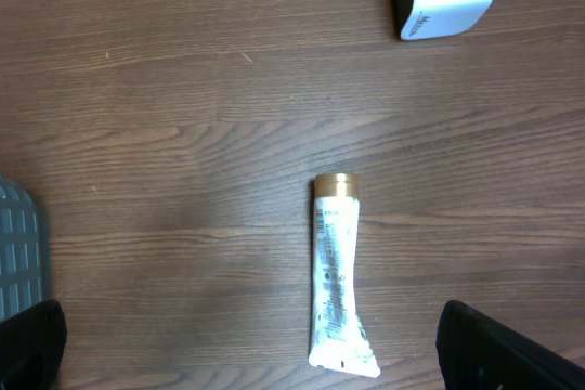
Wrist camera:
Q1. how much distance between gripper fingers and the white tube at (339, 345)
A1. 309 mm.

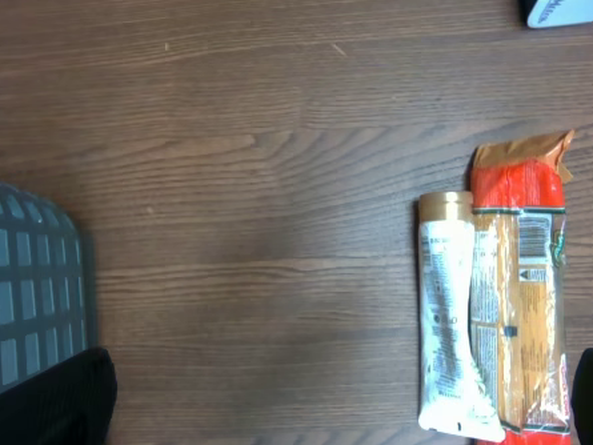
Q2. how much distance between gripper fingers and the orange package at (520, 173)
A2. 324 mm.

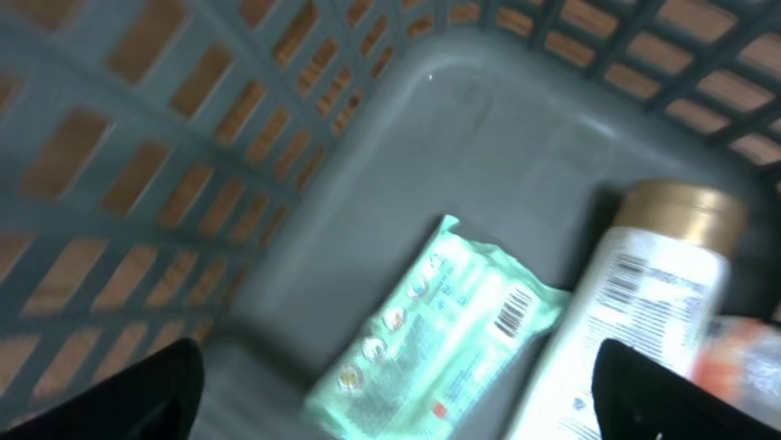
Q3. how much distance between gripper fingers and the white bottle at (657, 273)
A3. 139 mm.

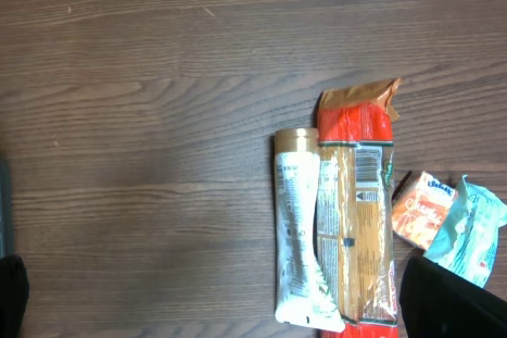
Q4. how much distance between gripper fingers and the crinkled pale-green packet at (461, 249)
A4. 393 mm.

